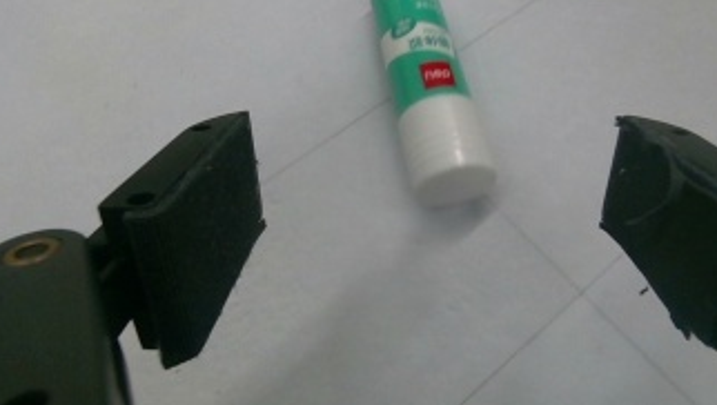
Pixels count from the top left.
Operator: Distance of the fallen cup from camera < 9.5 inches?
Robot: not in the image
Operator: Give the pixel coordinates of a glue stick.
Robot: <426, 76>
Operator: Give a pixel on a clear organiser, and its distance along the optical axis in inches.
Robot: can't see any clear organiser
